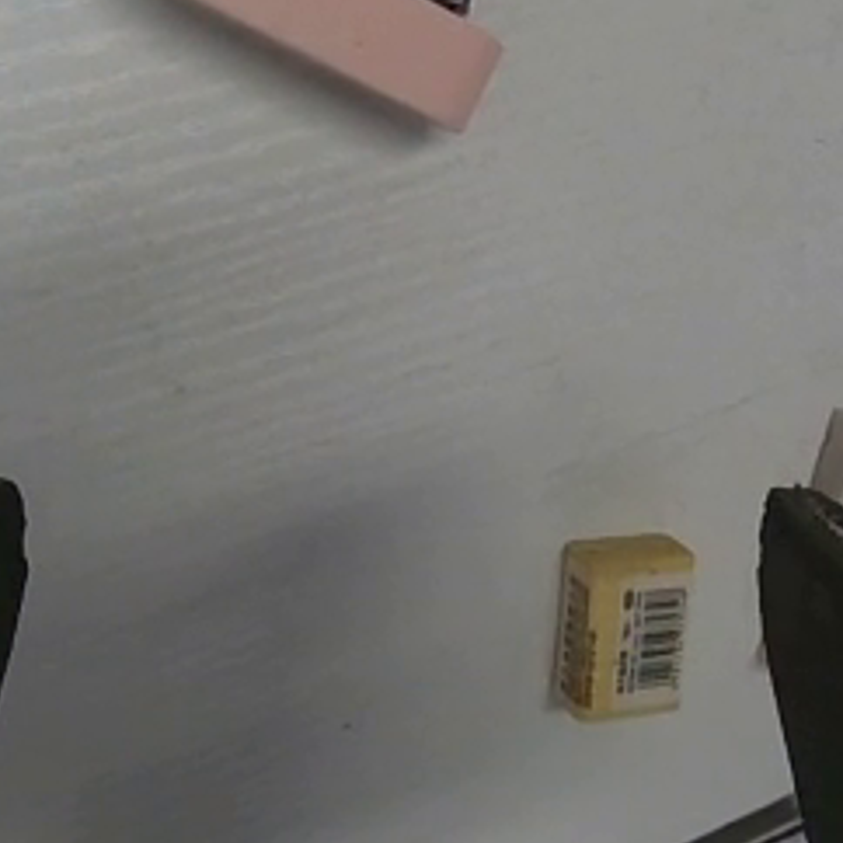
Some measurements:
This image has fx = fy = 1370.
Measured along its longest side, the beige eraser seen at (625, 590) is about 34mm.
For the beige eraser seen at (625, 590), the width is 23mm.
